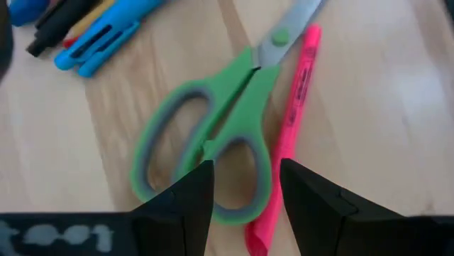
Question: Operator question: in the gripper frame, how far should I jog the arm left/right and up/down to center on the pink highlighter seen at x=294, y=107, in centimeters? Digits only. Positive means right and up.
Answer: 2.7, 2.4

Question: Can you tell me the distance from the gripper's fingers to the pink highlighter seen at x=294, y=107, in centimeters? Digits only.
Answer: 4.6

